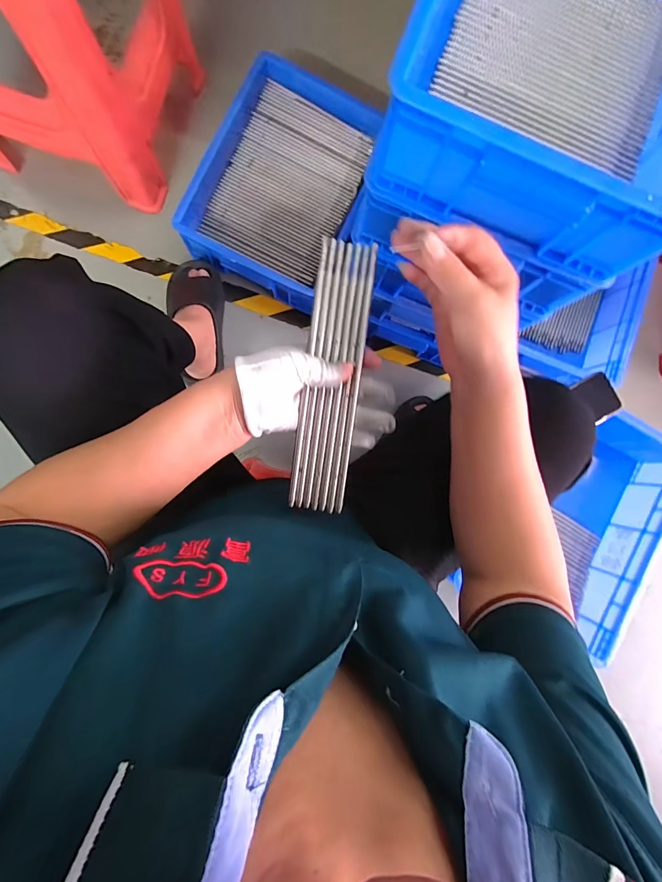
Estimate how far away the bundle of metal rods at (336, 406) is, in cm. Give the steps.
Edge pixels: (350, 243), (315, 511)
Physical size ≈ 25.8 cm
Apparent size = √((350 - 315)² + (511 - 243)²) = 270 px
Focal length ≈ 360 px
Depth = focal length × physical size / apparent size = 360 × 25.8 / 270 = 34.4 cm
